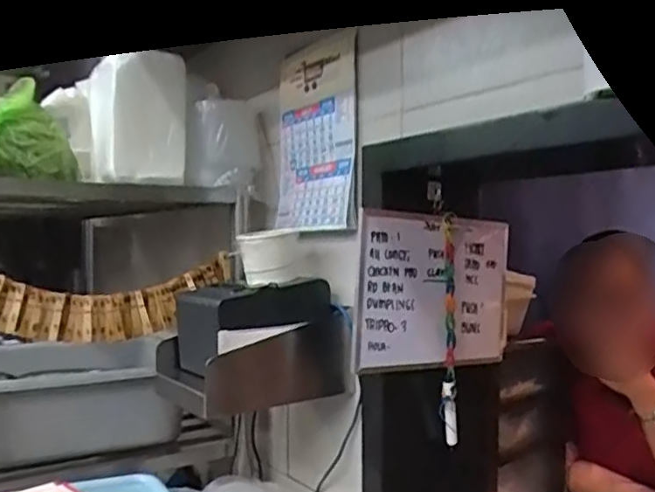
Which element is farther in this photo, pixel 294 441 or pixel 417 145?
pixel 294 441

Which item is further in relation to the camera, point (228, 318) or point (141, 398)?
point (141, 398)

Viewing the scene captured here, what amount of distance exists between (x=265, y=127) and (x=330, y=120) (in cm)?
21.2

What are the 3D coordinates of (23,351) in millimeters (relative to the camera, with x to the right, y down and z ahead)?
(-559, 194, 1170)

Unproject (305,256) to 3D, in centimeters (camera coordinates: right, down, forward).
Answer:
(-3.6, 1.7, 102.3)

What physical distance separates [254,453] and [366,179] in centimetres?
56.5

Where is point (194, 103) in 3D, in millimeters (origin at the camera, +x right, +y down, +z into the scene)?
(-231, -247, 1104)

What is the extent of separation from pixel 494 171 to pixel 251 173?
16.73 inches

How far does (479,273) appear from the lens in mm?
1003

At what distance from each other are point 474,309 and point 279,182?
0.397 meters

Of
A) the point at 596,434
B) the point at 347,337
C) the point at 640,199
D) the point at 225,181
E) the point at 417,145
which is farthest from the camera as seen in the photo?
the point at 640,199

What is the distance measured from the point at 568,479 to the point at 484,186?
0.599m

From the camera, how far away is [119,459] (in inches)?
41.25

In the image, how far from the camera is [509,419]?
112.4 centimetres

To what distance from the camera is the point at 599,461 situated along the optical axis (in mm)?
1208

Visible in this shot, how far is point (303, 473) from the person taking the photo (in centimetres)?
117.1

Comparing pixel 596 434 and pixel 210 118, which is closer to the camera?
pixel 210 118

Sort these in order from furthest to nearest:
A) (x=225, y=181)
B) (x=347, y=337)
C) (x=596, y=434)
(x=596, y=434) → (x=225, y=181) → (x=347, y=337)

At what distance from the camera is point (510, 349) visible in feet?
3.571

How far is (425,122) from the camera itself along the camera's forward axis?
852 mm

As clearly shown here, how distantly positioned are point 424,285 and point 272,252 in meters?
0.239

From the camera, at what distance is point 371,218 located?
0.874 m

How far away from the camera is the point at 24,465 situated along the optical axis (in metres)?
1.002
